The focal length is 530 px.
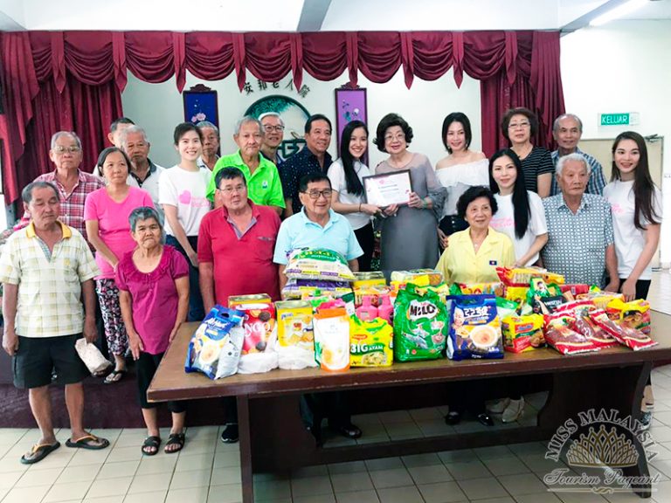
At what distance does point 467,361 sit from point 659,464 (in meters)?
1.41

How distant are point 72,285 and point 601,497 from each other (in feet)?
9.32

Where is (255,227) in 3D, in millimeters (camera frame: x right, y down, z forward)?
(-432, -130, 2887)

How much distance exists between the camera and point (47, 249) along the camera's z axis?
286 centimetres

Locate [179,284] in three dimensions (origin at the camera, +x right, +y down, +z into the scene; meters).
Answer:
(-0.84, 0.18, 2.88)

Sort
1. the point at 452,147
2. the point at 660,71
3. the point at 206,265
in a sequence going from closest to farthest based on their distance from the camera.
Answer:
the point at 206,265, the point at 452,147, the point at 660,71

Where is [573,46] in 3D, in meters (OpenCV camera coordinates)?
(3.37, -2.90, 7.57)

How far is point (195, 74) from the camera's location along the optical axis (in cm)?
566

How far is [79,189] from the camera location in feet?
11.1

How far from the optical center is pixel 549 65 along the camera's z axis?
242 inches

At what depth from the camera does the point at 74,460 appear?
2.93 metres

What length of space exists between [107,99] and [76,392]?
389 cm

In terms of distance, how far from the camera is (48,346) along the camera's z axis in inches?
115

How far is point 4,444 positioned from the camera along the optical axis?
10.4 ft

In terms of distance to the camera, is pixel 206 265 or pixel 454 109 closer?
pixel 206 265

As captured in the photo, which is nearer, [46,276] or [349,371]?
[349,371]

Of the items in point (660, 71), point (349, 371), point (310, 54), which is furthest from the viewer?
point (660, 71)

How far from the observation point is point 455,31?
5938 millimetres

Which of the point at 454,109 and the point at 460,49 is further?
the point at 454,109

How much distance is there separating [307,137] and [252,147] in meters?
0.50

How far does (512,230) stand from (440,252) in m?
0.93

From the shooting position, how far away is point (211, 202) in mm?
3398

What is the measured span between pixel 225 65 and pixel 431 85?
3431 mm
